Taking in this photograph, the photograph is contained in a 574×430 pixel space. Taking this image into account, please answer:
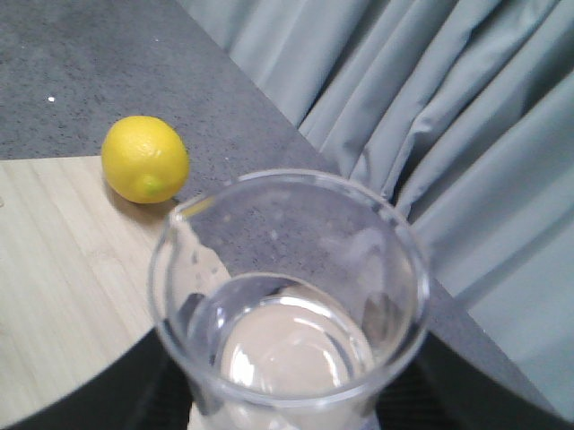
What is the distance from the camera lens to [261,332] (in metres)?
0.121

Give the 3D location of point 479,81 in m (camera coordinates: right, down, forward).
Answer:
(0.216, -0.141, 0.505)

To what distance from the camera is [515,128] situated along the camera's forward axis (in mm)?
506

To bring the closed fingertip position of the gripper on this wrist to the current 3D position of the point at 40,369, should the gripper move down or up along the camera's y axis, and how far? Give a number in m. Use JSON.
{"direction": "down", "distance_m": 0.059}

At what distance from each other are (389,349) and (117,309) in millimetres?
245

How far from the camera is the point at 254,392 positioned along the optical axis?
0.070 m

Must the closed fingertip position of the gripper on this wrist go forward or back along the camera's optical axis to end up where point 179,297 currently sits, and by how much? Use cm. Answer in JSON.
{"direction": "back", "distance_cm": 2.2}

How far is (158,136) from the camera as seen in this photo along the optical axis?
1.100 feet

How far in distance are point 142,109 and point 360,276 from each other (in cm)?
44.1

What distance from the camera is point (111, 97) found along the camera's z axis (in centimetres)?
48.3

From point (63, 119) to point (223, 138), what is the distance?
0.187m

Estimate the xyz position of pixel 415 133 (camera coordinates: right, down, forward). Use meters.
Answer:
(0.157, -0.090, 0.551)

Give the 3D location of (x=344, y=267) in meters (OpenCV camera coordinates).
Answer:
(0.015, 0.017, 0.119)

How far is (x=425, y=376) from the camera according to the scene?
0.077m

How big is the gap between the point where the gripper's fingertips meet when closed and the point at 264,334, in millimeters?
10

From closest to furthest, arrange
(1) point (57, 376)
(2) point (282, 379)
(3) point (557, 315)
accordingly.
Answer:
(2) point (282, 379) → (1) point (57, 376) → (3) point (557, 315)

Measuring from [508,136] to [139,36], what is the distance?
50.2cm

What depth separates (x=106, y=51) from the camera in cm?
54.5

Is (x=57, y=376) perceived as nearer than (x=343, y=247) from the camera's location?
No

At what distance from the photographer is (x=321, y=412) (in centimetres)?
7.3

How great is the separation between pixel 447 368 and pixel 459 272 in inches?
21.86

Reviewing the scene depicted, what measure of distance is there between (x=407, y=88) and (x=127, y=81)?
34.7 centimetres

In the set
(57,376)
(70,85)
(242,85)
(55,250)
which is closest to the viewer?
(57,376)

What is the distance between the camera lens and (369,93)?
59.6 cm

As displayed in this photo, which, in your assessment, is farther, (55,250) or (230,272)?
(55,250)

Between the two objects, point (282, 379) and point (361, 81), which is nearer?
point (282, 379)

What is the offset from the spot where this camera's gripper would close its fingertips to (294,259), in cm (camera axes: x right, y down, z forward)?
(0.1, -1.7, 0.6)
